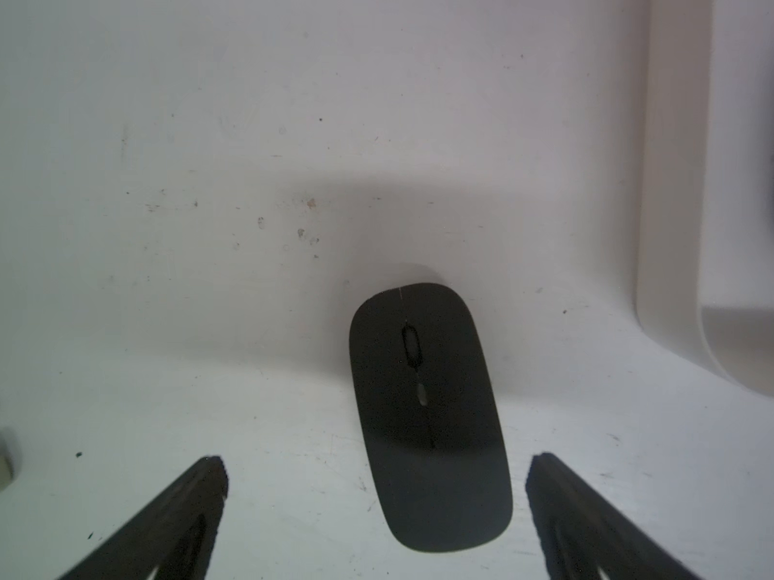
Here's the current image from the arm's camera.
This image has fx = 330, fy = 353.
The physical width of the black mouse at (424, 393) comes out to 6 centimetres.
